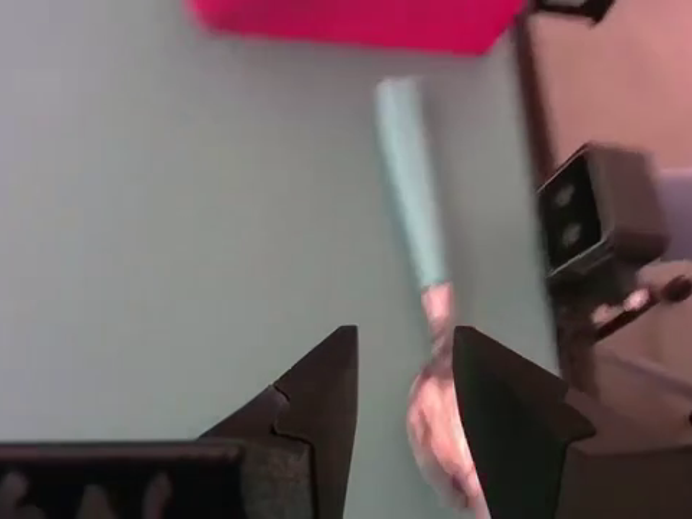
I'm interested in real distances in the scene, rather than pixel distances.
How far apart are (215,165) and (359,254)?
7.7 cm

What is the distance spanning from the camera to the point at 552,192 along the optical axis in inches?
7.66

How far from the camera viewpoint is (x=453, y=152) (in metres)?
0.228

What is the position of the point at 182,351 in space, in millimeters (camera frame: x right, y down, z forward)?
(-62, 35, 179)

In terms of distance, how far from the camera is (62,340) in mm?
176

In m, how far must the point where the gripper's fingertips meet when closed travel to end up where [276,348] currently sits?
0.086

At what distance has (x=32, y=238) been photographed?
192 mm

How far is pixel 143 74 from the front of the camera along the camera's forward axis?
0.231 m

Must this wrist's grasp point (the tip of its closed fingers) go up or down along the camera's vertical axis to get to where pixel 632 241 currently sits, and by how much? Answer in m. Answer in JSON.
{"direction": "up", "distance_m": 0.026}

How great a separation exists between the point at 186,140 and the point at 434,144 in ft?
0.384

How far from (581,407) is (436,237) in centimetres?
13.6

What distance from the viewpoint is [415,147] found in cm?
21.5

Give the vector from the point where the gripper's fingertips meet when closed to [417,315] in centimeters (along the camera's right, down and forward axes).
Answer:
(1.5, 0.3, 8.4)

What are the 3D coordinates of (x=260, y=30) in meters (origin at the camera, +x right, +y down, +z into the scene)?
(-0.044, -0.118, 0.244)

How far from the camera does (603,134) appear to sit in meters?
0.240

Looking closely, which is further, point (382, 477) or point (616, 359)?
point (616, 359)

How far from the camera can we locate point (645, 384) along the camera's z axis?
7.35 inches

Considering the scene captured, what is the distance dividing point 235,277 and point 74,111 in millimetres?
112

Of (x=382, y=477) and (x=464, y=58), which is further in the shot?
(x=464, y=58)

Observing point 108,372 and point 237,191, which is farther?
point 237,191

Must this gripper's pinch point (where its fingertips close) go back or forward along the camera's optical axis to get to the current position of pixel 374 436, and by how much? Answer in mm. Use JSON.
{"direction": "forward", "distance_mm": 64}

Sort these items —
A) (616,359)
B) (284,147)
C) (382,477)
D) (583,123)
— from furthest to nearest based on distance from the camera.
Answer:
(583,123) → (284,147) → (616,359) → (382,477)

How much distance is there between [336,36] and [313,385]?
22.0 cm

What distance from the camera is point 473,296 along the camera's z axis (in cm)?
19.7

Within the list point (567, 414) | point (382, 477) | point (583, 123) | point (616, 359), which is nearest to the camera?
point (567, 414)

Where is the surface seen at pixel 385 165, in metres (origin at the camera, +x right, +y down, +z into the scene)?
(0.019, -0.045, 0.222)

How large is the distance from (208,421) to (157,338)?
3.7 cm
